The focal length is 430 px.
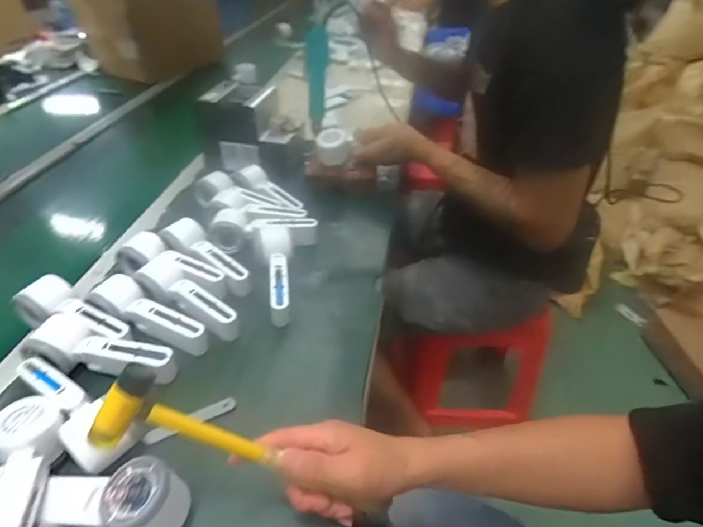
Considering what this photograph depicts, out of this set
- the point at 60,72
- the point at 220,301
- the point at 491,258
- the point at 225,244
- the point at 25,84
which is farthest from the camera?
the point at 60,72

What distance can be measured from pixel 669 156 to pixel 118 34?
6.320 ft

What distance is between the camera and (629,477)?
39.9cm

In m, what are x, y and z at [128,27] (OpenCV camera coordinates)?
(-0.693, -0.733, 1.291)

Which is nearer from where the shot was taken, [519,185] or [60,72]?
[519,185]

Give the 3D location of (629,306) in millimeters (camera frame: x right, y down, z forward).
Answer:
(1045, 161, 1668)

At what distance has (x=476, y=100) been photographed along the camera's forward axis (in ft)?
2.35

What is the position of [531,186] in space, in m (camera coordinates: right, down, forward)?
(0.269, -0.116, 0.657)

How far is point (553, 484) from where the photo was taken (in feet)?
1.32

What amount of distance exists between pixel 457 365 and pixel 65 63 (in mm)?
1726

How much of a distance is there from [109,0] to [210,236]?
1.08 meters

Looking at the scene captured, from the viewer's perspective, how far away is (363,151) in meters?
0.82

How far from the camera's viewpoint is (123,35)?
1.30 metres

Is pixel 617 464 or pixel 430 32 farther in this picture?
pixel 430 32

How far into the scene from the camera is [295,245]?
0.67 metres

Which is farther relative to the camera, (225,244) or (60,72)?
(60,72)

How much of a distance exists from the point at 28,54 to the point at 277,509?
1.76 metres

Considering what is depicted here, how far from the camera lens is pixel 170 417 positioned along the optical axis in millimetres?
316

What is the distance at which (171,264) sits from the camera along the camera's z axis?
1.922 feet

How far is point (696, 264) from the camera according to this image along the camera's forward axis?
157.8 cm

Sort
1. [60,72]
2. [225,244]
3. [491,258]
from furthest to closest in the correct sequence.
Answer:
[60,72], [491,258], [225,244]

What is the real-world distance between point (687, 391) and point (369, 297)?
1.33 meters

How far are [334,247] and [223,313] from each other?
9.34 inches
